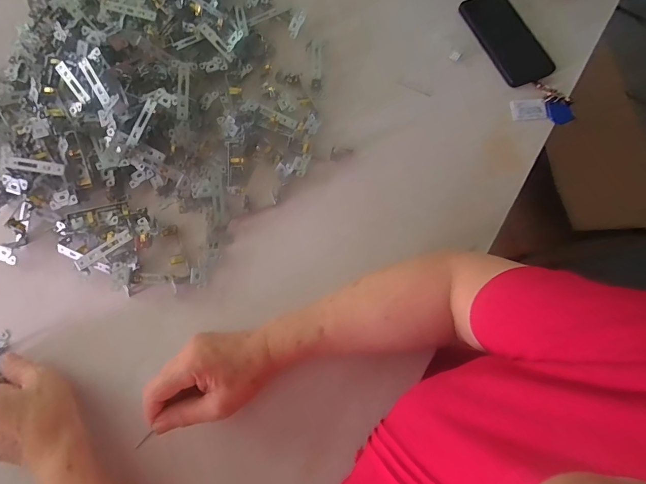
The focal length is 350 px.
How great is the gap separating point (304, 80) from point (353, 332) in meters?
0.354

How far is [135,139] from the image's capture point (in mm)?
421

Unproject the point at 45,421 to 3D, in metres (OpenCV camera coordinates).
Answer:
(-0.268, 0.172, 0.341)

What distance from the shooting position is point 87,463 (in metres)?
0.345

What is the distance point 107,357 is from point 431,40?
2.036 feet

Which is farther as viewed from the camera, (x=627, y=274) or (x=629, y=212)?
(x=629, y=212)

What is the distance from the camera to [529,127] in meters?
0.508

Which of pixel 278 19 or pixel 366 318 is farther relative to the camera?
pixel 278 19

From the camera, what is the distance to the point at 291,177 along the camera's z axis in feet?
1.510

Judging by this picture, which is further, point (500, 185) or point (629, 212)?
point (629, 212)

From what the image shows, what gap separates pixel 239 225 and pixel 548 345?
13.52 inches

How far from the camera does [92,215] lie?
0.420 metres

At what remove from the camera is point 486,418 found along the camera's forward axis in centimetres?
25.7

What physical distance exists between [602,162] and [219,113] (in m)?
1.139

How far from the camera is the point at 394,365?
1.422 ft

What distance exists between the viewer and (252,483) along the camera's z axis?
16.45 inches

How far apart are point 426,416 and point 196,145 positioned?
0.393m

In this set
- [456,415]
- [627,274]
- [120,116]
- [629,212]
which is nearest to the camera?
[456,415]

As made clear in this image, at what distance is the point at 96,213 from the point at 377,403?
410 millimetres

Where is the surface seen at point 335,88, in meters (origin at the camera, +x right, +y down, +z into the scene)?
(0.016, -0.231, 0.515)

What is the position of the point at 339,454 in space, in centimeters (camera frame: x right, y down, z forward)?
(1.7, 24.4, 43.2)

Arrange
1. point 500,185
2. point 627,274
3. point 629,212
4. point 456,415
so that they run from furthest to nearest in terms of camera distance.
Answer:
point 629,212 > point 627,274 > point 500,185 > point 456,415

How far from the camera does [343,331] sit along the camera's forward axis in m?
0.380
